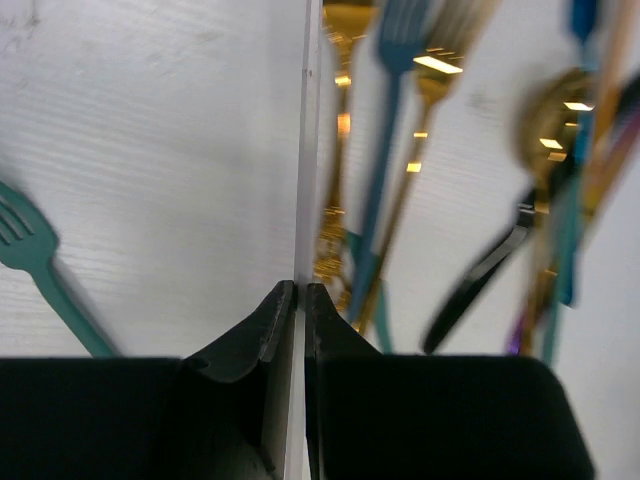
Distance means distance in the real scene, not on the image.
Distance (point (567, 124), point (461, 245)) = 0.09 m
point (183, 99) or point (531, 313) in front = Point (183, 99)
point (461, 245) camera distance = 0.23 m
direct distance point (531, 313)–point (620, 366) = 0.13 m
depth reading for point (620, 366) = 0.32 m
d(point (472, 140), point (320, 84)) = 0.09 m
